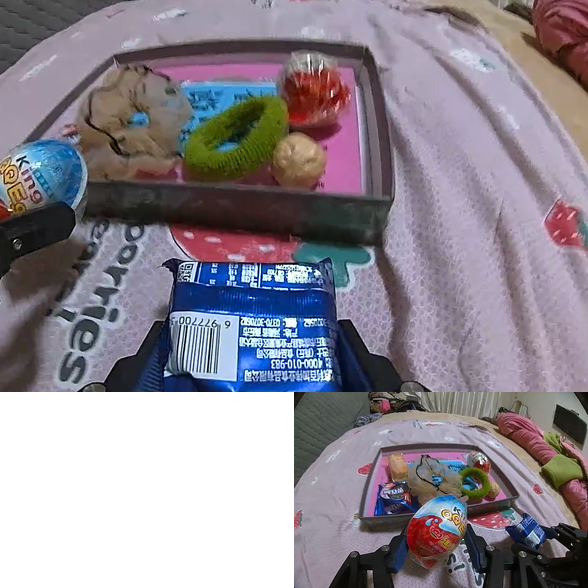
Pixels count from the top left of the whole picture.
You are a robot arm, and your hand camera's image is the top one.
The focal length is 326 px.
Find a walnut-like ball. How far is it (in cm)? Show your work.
Pixel: (298, 162)
Edges: (273, 156), (325, 167)
Size in pixels = √((325 - 273)² + (167 - 156)²) = 53 px
Real size ≈ 3.2 cm
Depth = focal length · real size / size in pixels = 326 · 3.2 / 53 = 19.7 cm
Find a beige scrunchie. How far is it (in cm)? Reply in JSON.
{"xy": [131, 123], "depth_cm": 21.1}
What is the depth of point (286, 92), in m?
0.217
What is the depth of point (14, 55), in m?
0.555
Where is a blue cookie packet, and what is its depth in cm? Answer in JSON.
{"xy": [255, 339], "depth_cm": 9.8}
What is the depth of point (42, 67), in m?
0.438
